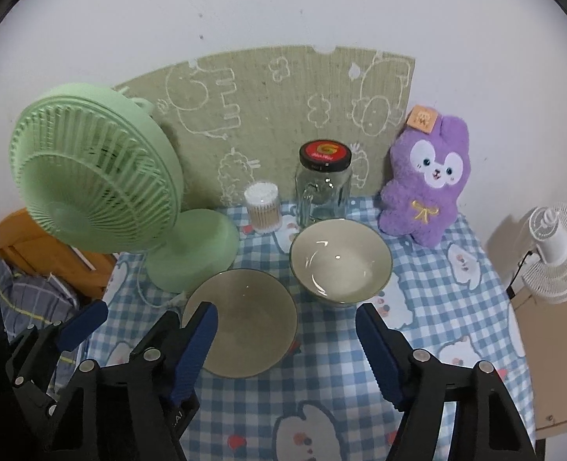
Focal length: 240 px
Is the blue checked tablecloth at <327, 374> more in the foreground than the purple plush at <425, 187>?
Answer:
yes
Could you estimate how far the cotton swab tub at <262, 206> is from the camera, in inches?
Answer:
Its depth is about 14 inches.
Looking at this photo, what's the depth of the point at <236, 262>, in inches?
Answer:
It's about 14 inches away.
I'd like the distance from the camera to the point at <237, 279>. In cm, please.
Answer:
The camera is 28 centimetres from the point at <237, 279>.
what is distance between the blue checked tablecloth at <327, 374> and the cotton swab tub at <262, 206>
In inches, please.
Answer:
It's about 10 inches.
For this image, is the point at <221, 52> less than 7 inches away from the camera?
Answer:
no
